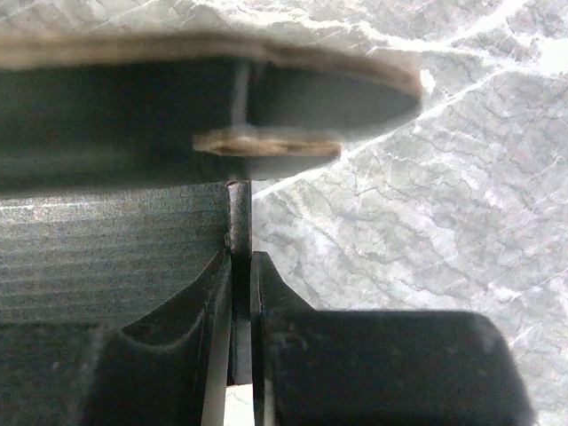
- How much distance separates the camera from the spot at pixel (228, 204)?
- 6.1 inches
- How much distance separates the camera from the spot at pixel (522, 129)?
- 6.4 inches
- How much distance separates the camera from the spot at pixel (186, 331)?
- 2.8 inches
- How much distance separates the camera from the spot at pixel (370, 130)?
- 6.1 inches
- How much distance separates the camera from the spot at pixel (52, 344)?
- 1.2 inches
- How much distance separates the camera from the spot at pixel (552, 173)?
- 6.7 inches
